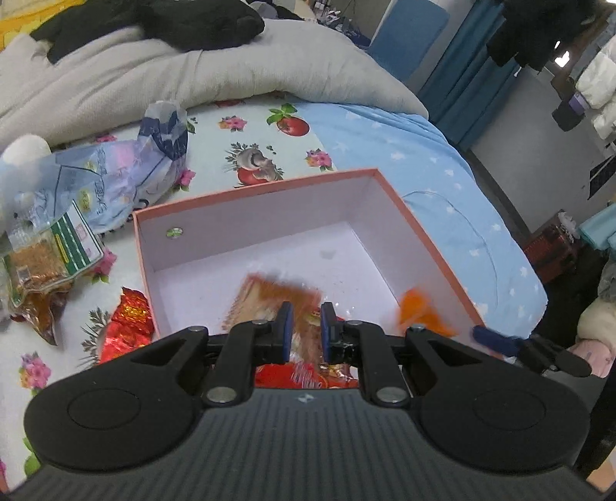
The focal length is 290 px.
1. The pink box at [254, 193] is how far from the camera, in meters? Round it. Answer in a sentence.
From the lens, the pink box at [254, 193] is about 0.30 m away.
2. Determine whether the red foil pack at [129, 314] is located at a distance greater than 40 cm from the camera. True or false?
false
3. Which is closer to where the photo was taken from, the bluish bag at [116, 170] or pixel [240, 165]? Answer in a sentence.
Comparing how far the bluish bag at [116, 170] and pixel [240, 165] are from the camera, the nearer is the bluish bag at [116, 170].
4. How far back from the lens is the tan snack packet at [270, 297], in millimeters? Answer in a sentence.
The z-distance from the camera to the tan snack packet at [270, 297] is 350 mm.
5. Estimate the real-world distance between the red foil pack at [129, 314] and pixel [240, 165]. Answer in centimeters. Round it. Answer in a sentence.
Pixel [240, 165] lies at a distance from the red foil pack at [129, 314] of about 30 cm.
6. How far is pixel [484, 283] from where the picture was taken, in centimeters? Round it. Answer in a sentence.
In camera coordinates, pixel [484, 283] has a depth of 48 cm.
